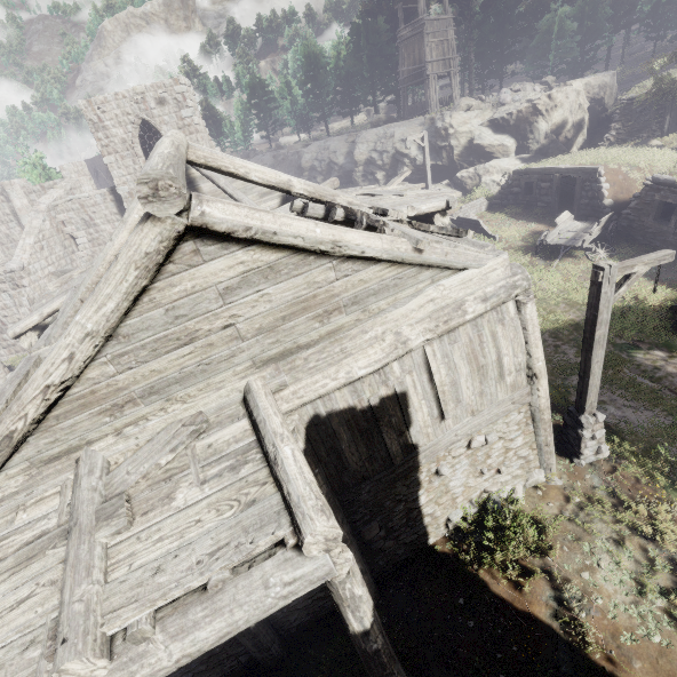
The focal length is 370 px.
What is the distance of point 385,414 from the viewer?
6.24m

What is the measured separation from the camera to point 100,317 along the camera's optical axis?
3846mm

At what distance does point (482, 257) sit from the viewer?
19.5 ft

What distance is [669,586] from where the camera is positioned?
6.84 m

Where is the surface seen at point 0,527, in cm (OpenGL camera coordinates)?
(-404, -225, -433)

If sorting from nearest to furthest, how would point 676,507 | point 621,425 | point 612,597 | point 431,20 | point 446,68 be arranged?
point 612,597 → point 676,507 → point 621,425 → point 431,20 → point 446,68

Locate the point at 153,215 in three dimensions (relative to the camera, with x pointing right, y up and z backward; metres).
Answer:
(-1.84, 1.22, -3.55)

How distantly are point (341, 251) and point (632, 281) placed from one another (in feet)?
19.9

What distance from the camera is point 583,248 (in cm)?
1602

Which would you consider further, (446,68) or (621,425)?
(446,68)

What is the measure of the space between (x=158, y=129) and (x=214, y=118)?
51.1 metres

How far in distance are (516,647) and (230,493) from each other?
20.3ft

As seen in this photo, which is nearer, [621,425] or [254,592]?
[254,592]

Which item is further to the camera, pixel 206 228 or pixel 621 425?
pixel 621 425

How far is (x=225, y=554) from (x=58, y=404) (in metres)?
2.70

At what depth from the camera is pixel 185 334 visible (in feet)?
14.9

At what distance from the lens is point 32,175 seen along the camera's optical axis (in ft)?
101

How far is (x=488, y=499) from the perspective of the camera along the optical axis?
8.33m

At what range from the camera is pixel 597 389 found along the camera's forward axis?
8.18 metres

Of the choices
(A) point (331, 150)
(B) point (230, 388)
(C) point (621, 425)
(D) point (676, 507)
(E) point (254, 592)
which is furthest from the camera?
(A) point (331, 150)

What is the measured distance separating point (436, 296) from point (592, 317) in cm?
384

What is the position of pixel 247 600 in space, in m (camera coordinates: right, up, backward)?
(-0.88, -2.53, -3.59)

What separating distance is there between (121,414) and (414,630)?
22.0ft
